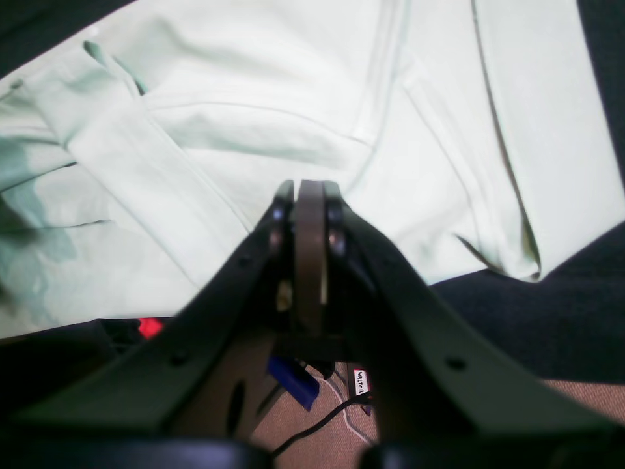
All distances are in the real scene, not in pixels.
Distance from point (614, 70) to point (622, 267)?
Roughly 88 mm.
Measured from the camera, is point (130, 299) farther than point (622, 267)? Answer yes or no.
Yes.
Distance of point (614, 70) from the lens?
Roughly 152 mm.
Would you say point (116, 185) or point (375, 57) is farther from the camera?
Point (116, 185).
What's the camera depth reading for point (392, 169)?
Roughly 188 mm.
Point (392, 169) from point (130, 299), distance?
Roughly 202 mm.
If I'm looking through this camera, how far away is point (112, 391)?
Roughly 53 mm.
